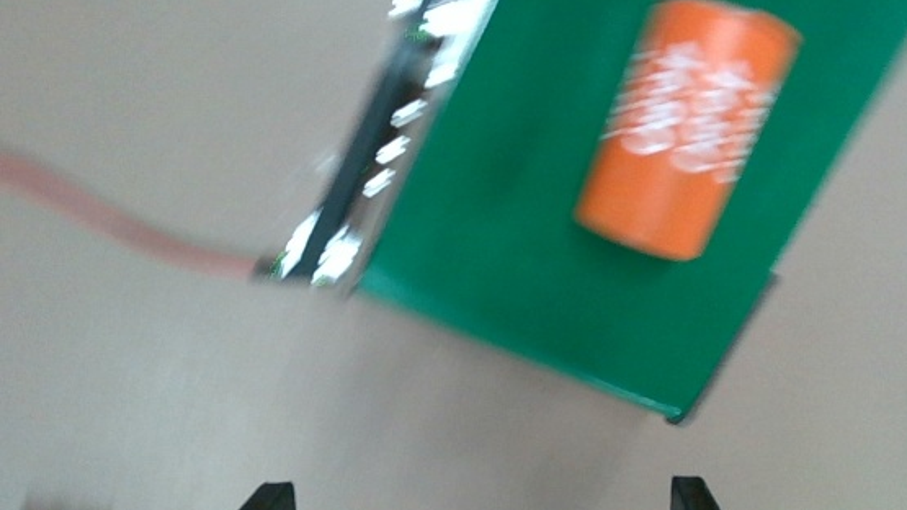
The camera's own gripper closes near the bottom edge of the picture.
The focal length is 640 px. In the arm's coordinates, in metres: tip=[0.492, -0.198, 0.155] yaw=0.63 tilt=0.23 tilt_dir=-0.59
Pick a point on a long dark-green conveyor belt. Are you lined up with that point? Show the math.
Long dark-green conveyor belt: pixel (507, 198)
Spot straight below the gripper: (482, 336)
Gap right in the image ≈ 0.012 m
Gap up in the image ≈ 0.057 m
Image right, in the arm's axes = (cos(yaw), sin(yaw)) = (cos(0.63), sin(0.63)) = (0.808, 0.589)
Image up, in the arm's axes = (-sin(yaw), cos(yaw)) = (-0.589, 0.808)
Move = gap right × image right + gap up × image up = 0.012 × (0.808, 0.589) + 0.057 × (-0.589, 0.808) = (-0.024, 0.053) m
Goal = tip + move = (0.492, -0.198) + (-0.024, 0.053) = (0.468, -0.145) m
Length of the move = √((-0.024)² + 0.053²) = 0.058 m
Lined up (within 0.02 m)? 0.058 ≥ 0.02, so no
